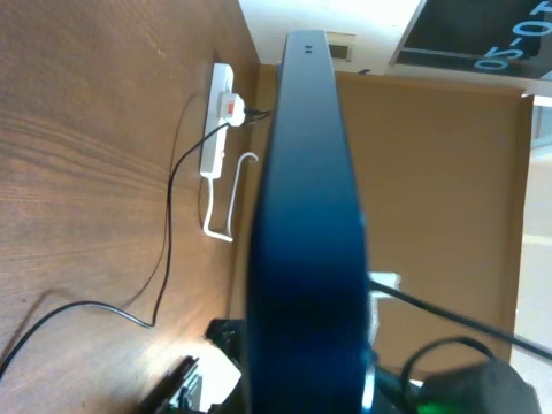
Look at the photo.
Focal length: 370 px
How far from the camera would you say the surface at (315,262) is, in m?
0.059 m
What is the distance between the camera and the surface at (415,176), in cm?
102.7 cm
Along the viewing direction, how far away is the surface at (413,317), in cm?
99.4 cm
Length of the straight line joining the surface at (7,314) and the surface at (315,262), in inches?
12.3 in
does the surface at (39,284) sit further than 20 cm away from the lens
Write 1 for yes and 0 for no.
1
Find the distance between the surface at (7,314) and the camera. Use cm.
28.9 cm
